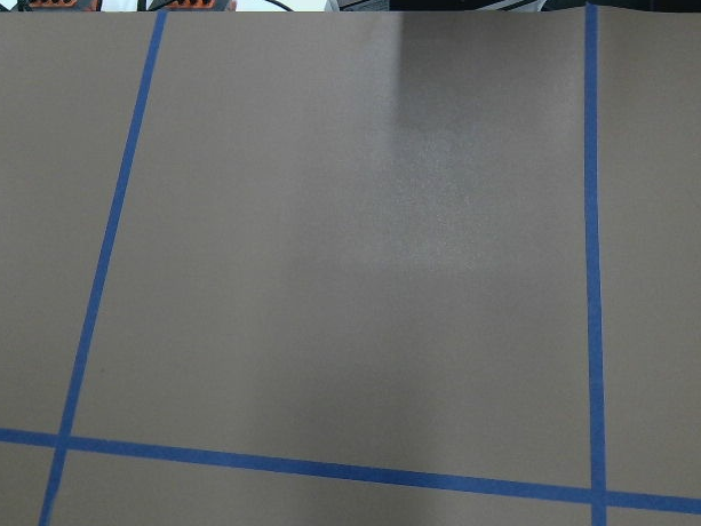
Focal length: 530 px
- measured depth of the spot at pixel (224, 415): 40.6 cm.
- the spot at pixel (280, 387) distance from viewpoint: 40.7 cm.
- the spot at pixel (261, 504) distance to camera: 38.7 cm.
